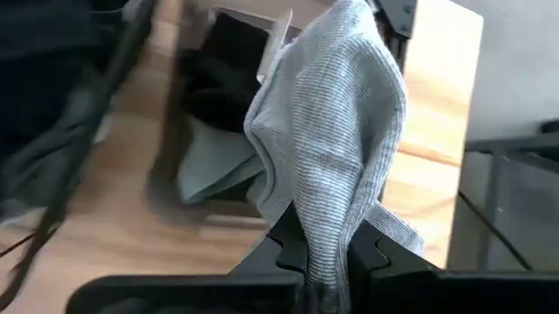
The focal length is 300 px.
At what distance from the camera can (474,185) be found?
4.498 feet

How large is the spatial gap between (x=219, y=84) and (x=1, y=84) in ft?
0.47

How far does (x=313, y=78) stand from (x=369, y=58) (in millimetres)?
16

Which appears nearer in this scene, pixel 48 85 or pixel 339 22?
pixel 339 22

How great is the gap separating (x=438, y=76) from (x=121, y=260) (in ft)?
1.29

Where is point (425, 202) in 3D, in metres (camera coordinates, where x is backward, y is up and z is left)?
(-0.343, -0.054, -0.172)

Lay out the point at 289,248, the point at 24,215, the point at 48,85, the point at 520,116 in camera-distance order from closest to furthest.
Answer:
1. the point at 289,248
2. the point at 48,85
3. the point at 24,215
4. the point at 520,116

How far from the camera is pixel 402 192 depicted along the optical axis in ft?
1.10

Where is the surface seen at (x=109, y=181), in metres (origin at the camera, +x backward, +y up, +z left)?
(-0.255, -0.021, 0.143)

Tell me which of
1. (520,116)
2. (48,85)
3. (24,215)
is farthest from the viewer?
(520,116)

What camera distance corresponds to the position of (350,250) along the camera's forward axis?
0.225ft

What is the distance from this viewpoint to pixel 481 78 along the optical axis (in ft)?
4.89

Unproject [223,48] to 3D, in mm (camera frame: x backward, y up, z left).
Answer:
(-270, 98, 51)

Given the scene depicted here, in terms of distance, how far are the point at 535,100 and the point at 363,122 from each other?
6.901ft

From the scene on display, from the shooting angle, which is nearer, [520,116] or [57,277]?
[57,277]

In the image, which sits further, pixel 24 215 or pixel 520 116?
pixel 520 116

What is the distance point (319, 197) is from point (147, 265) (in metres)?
0.24

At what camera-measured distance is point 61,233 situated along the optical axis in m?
0.24

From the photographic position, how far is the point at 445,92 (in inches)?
14.27

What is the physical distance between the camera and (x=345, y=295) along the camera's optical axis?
0.233 feet

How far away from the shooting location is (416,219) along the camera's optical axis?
13.24 inches

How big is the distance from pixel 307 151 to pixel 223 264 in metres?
0.23

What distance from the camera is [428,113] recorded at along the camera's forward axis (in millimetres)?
353
